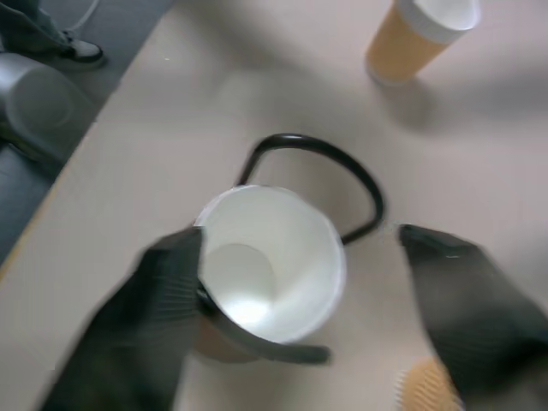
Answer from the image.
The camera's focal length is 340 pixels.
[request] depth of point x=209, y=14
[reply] about 31.1 cm
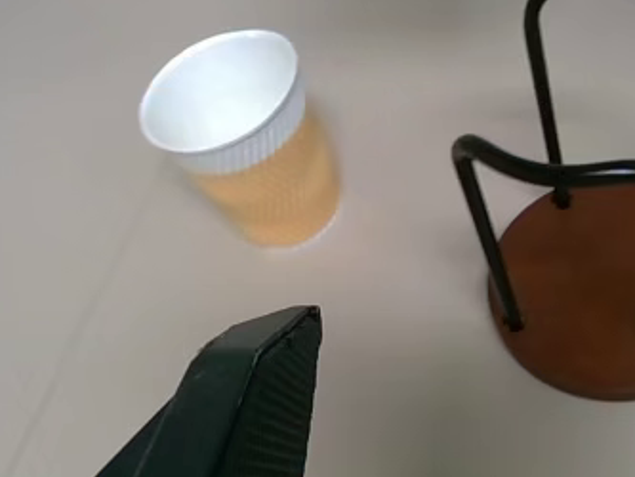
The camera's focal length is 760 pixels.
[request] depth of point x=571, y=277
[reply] about 29.1 cm
